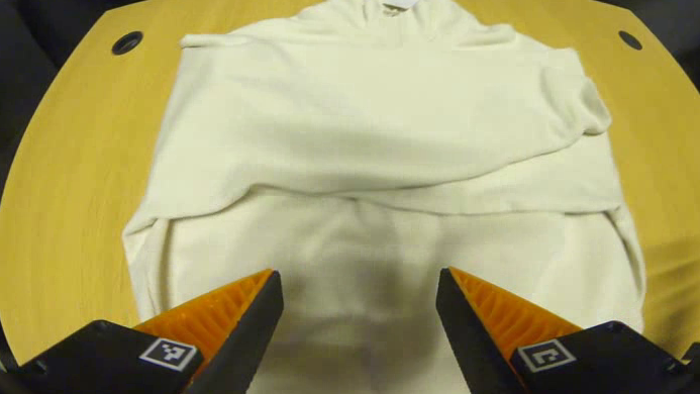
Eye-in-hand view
Input: Find the real distance, not the image one, between the spot at 526,157 and the spot at 185,90.
A. 32.5cm B. 22.8cm C. 16.0cm
Output: A
Input: what is distance between the spot at 332,279 and the spot at 410,172
A. 5.8cm B. 10.3cm C. 3.3cm
Output: B
Input: Of the spot at 185,90 and the spot at 332,279, which is a longer way from the camera?
A. the spot at 332,279 B. the spot at 185,90
Output: B
Input: Please compare the spot at 479,208 and the spot at 403,106 and say which is nearer to the camera.
A. the spot at 479,208 B. the spot at 403,106
Output: A
Input: Tell me how far into the scene the spot at 526,157 sits, measured from the camera.
A. 23.5cm B. 38.6cm
Output: A
Input: Give me the depth of the spot at 335,193.
A. 11.2cm B. 23.8cm
Output: B
Input: distance camera the spot at 410,172
A. 23.5cm B. 46.2cm C. 91.1cm
Output: A
